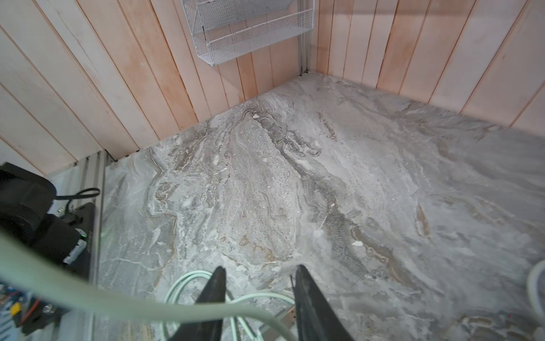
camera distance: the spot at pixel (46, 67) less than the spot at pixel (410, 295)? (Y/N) N
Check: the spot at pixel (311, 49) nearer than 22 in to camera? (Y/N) N
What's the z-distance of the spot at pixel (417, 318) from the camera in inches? 7.6
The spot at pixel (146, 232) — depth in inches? 12.8
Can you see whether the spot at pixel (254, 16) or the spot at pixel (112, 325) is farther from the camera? spot at pixel (254, 16)
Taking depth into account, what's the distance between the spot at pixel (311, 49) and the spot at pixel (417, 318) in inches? 29.6
